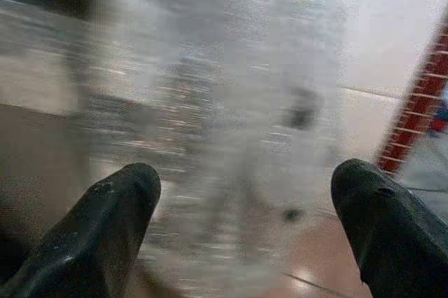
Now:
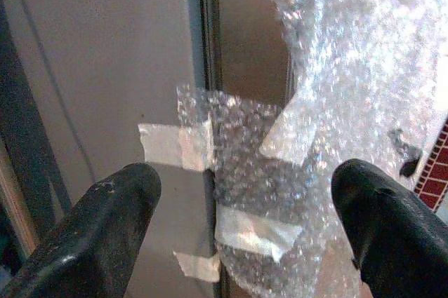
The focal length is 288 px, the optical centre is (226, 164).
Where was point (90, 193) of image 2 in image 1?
on the gripper
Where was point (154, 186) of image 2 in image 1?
on the gripper
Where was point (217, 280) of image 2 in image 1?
hidden
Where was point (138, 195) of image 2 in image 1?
on the gripper
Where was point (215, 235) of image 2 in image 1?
hidden
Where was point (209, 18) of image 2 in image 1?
out of view
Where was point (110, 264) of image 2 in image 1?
on the gripper
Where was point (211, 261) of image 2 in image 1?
hidden
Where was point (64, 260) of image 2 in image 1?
on the gripper
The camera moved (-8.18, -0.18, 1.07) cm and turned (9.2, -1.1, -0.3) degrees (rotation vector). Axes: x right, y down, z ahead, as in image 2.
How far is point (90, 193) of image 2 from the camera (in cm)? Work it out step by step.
In image 1: it moves with the camera, so can't triangulate
Depth by eye ≈ 7.2 cm
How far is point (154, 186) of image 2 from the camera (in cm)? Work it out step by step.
In image 1: it moves with the camera, so can't triangulate
Depth by eye ≈ 9.7 cm
